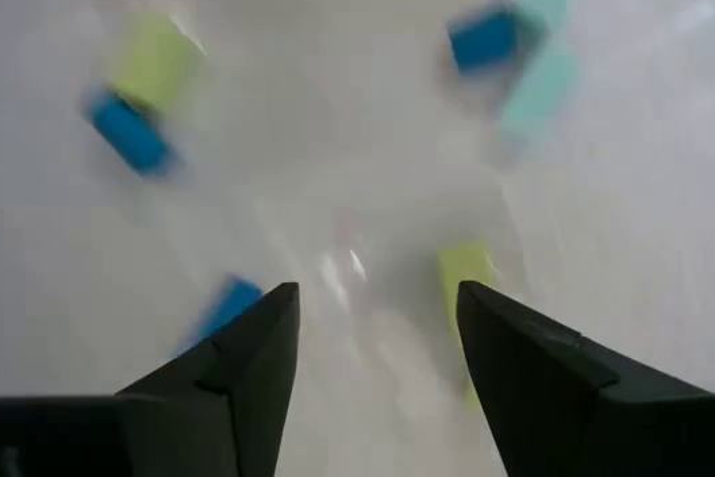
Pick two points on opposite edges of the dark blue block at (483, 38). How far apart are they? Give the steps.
Physical size ≈ 3.6 cm
Edges: (472, 15), (497, 64)
Size in the image = √((497 − 472)² + (64 − 15)²) = 55 px
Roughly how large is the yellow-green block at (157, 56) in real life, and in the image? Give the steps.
Physical size ≈ 6.4 cm
Edges: (133, 101), (175, 24)
Size in the image = √((175 − 133)² + (101 − 24)²) = 88 px
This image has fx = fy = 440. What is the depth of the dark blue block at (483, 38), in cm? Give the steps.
Distance from the camera = focal length × physical size / size in the image = 440 × 3.6 / 55 = 28.8 cm
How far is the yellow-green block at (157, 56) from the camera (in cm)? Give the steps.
Distance from the camera = focal length × physical size / size in the image = 440 × 6.4 / 88 = 32.0 cm
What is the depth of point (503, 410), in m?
0.086
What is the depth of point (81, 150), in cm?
34.8
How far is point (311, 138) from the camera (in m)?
0.322
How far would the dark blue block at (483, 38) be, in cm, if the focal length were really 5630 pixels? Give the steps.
Distance from the camera = focal length × physical size / size in the image = 5630 × 3.6 / 55 = 368.5 cm
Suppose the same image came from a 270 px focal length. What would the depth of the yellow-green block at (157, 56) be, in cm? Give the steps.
Distance from the camera = focal length × physical size / size in the image = 270 × 6.4 / 88 = 19.6 cm
